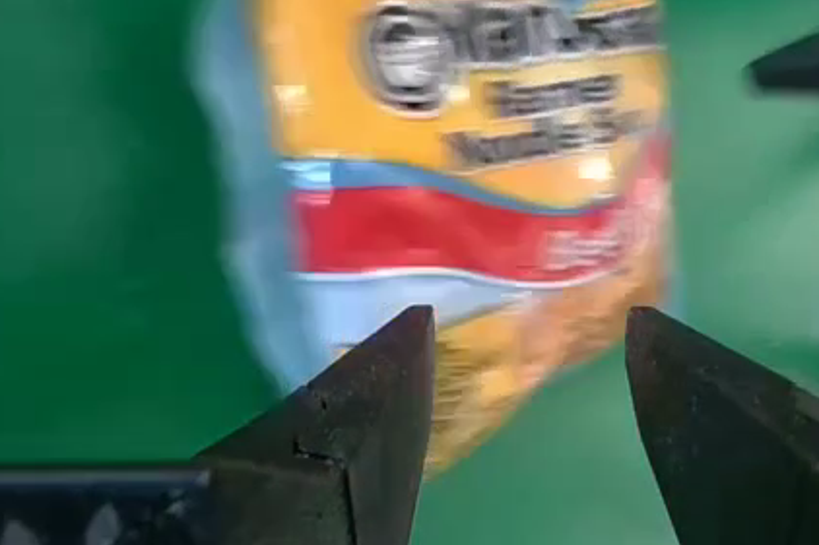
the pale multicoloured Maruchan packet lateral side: left
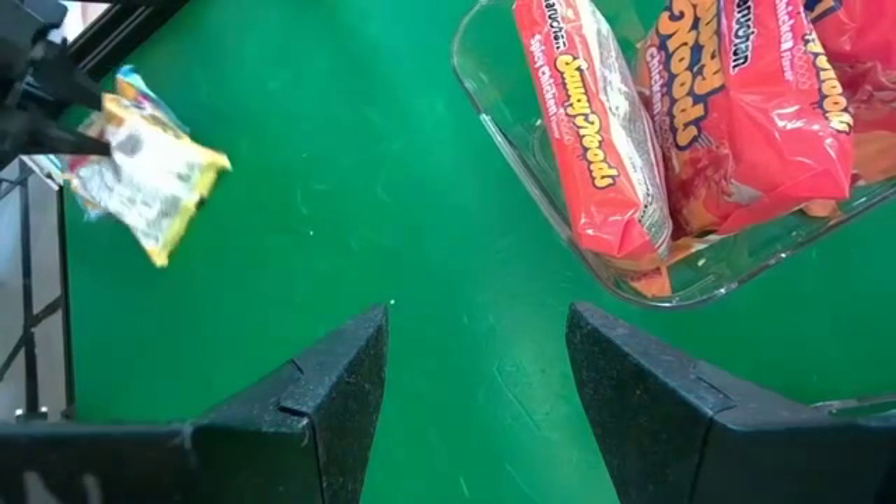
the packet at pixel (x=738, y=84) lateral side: right
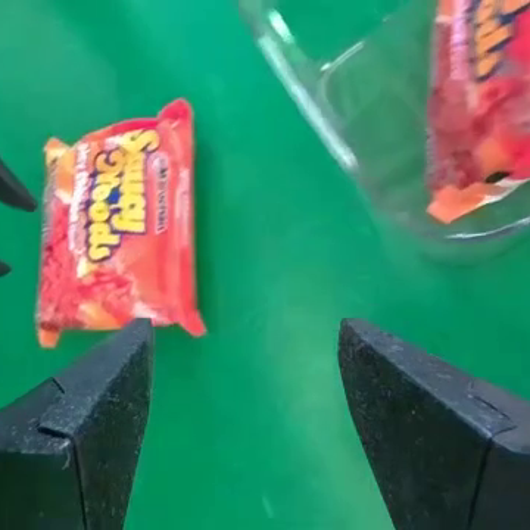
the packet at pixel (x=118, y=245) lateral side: left
